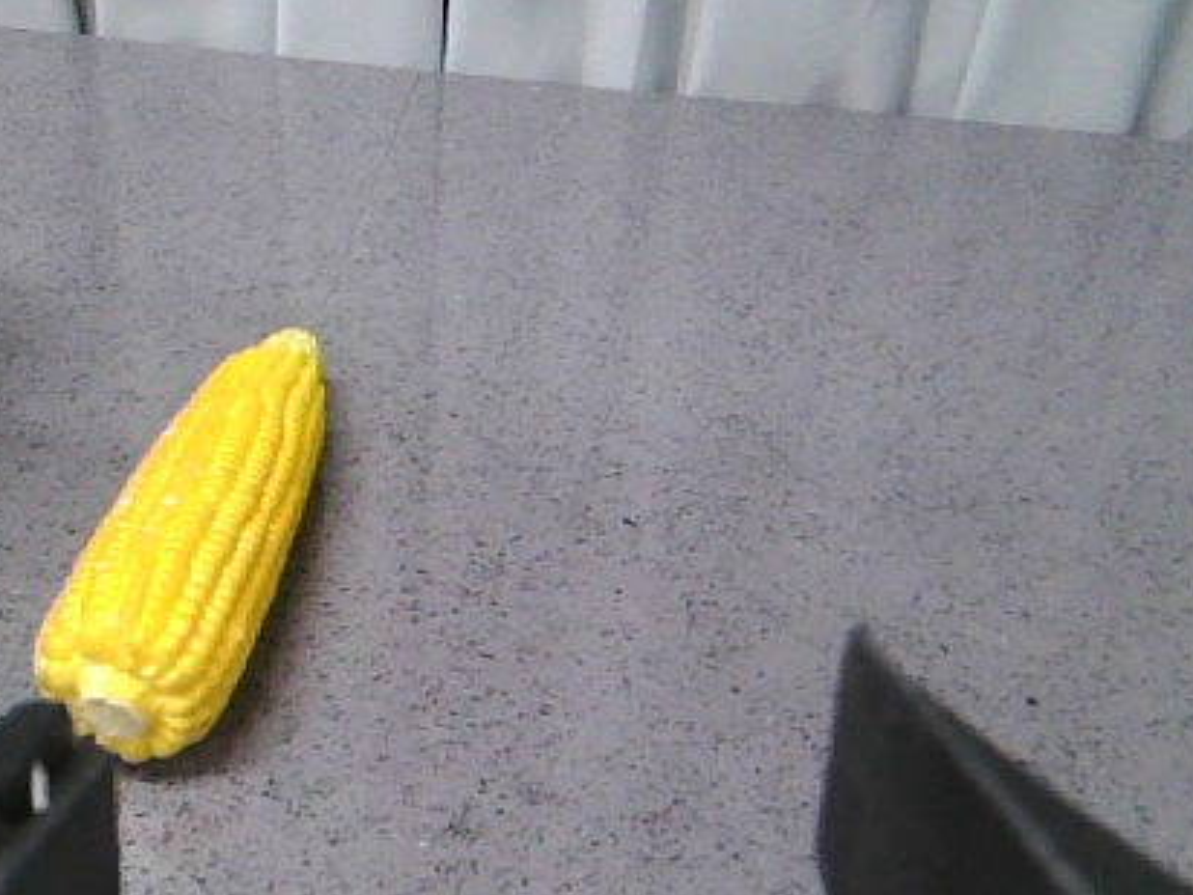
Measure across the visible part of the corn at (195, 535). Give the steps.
Real span ≈ 4.8 cm
Edge pixels: (120, 498), (278, 577)
Span in pixels = √((278 − 120)² + (577 − 498)²) = 177 px
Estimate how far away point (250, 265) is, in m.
0.585
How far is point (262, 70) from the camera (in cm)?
74.9
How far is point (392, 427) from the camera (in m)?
0.496
